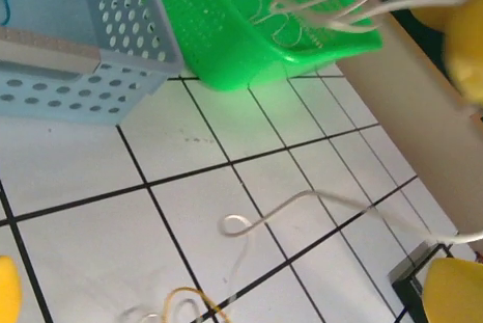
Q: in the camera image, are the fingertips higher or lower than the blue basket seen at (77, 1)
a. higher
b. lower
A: b. lower
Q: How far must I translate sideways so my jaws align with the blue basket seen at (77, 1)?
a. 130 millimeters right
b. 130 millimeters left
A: b. 130 millimeters left
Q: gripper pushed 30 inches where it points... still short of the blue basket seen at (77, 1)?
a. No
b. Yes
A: a. No
